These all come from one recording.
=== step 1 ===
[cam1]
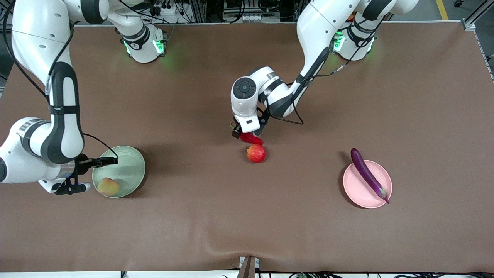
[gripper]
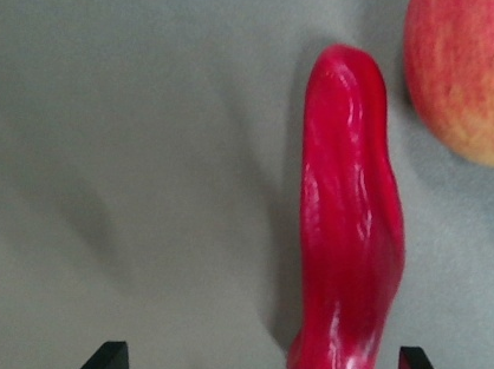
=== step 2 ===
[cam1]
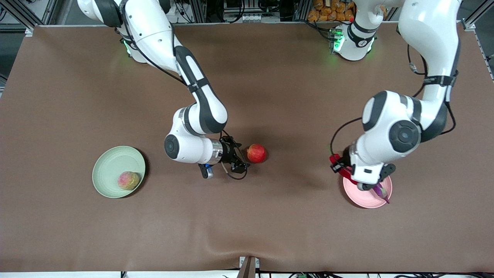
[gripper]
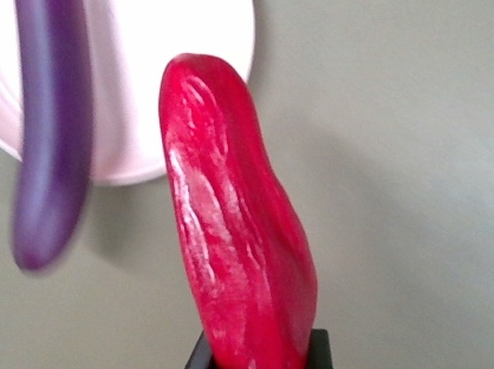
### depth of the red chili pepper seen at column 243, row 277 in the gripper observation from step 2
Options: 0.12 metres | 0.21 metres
0.12 metres

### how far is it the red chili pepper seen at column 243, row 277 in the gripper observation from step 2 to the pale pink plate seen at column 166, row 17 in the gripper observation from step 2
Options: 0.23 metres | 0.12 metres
0.23 metres

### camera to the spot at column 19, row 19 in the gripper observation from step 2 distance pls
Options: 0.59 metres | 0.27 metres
0.27 metres

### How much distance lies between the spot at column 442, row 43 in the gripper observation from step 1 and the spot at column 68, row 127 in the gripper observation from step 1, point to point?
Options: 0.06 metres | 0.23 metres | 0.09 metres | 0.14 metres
0.14 metres

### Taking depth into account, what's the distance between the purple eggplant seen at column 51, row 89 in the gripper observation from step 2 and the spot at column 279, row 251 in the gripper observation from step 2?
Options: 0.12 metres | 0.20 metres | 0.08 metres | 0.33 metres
0.20 metres

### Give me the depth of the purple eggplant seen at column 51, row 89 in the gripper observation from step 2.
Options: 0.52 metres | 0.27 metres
0.27 metres

